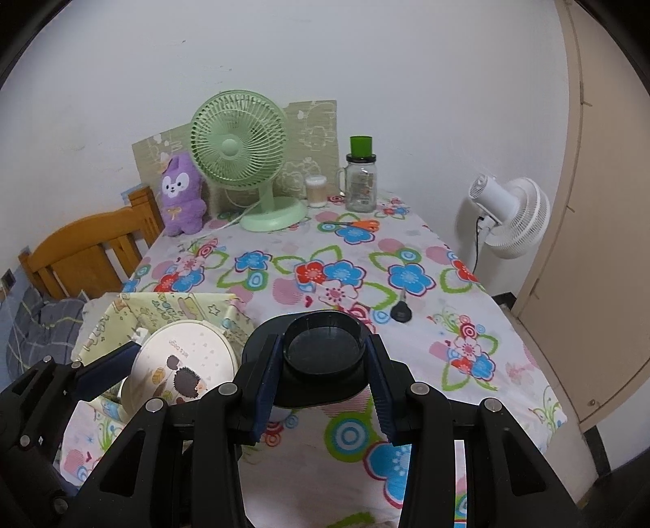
- How far away from the viewer does the spot at (x=288, y=297) sit?
- 0.379 m
- How far off is the spot at (x=323, y=462) from whoever took this picture?
- 0.193 m
- Please report how much more distance separates the camera from the spot at (x=497, y=191) than from the spot at (x=382, y=319).
- 0.237 m
- Estimate the distance from the camera to the spot at (x=130, y=323).
- 0.267 m
- i need the depth for the spot at (x=521, y=373)
- 0.231 m
- the depth at the spot at (x=376, y=135)?
- 0.608 m
- distance the spot at (x=288, y=297) and the spot at (x=382, y=319)
- 0.146 m
